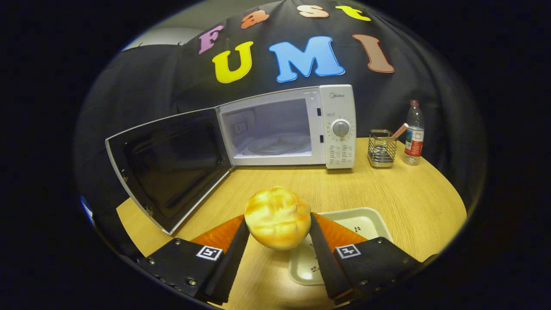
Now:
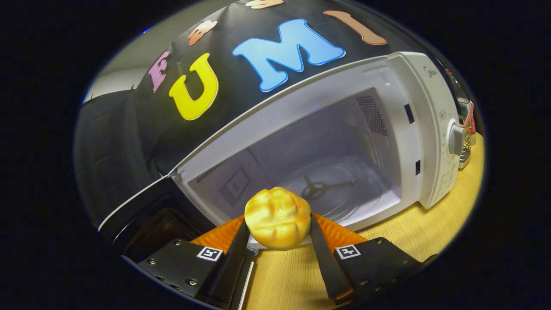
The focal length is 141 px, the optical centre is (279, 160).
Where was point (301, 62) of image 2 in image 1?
[309, 70]
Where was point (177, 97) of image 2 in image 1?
[218, 64]
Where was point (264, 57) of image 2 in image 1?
[288, 59]
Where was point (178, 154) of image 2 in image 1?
[201, 104]
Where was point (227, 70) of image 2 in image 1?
[261, 58]
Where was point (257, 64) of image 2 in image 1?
[281, 62]
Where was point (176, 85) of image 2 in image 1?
[220, 55]
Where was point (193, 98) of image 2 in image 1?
[230, 69]
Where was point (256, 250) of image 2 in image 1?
[232, 163]
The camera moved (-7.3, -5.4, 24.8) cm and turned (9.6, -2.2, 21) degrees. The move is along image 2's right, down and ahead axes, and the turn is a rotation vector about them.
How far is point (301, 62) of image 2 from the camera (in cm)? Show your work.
Same point in image 1: (309, 70)
Lens distortion: too large to triangulate
Depth ~ 33.8 cm
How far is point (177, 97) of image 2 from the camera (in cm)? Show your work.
Same point in image 1: (218, 64)
Lens distortion: too large to triangulate
Depth ~ 47.9 cm
